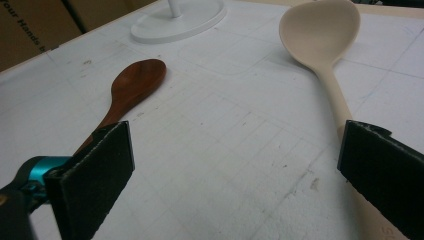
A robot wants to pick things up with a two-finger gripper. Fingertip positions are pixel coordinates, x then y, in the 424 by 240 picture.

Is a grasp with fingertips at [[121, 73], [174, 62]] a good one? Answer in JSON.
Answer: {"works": false, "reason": "slips"}

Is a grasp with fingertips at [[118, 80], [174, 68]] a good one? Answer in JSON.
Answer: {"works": true}

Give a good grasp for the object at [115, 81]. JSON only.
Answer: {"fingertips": [[108, 99], [171, 83]]}

